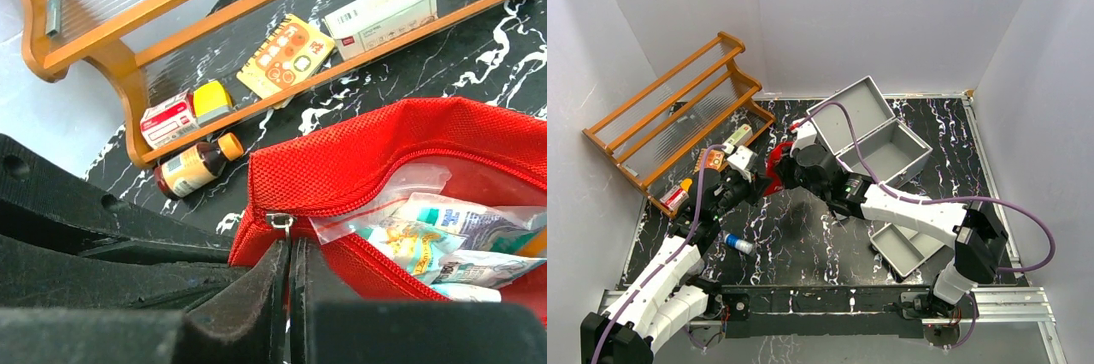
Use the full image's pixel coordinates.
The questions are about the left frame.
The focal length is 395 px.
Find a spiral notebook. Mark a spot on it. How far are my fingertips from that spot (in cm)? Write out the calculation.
Where the fingertips would meet: pixel (292, 245), depth ≈ 14.9 cm
Spiral notebook: pixel (285, 54), depth ≈ 47.2 cm
Forward = object depth − fingertip depth = 47.2 − 14.9 = 32.3 cm
Right of the fingertips ≈ -2.6 cm
Down from the fingertips ≈ -19.2 cm
Distance = √(forward² + right² + down²) = √(32.3² + (-2.6)² + (-19.2)²) = 37.7 cm
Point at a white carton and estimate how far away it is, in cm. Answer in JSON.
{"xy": [381, 12], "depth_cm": 39.6}
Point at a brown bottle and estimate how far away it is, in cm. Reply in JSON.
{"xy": [196, 165], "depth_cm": 43.0}
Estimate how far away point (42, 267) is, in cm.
11.1
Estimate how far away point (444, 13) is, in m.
0.439
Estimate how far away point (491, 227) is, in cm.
16.7
